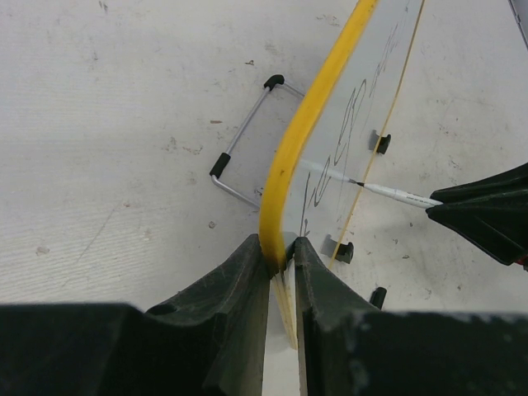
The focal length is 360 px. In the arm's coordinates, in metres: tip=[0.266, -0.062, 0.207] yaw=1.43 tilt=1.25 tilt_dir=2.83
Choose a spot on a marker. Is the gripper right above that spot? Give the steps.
Marker: at (406, 195)
Spot straight below the gripper: (184, 283)
Offset right in the image ≈ 0.174 m
Offset up in the image ≈ 0.080 m
Image right, in the arm's axes = (cos(yaw), sin(yaw)) = (cos(1.43), sin(1.43)) = (0.140, 0.990)
Image up, in the arm's axes = (-sin(yaw), cos(yaw)) = (-0.990, 0.140)
Move = offset right × image right + offset up × image up = 0.174 × (0.140, 0.990) + 0.080 × (-0.990, 0.140) = (-0.055, 0.183) m
New position = tip + move = (0.266, -0.062) + (-0.055, 0.183) = (0.211, 0.121) m
Length of the move = √((-0.055)² + 0.183²) = 0.191 m
Lined up (within 0.02 m)? 0.191 ≥ 0.02, so no
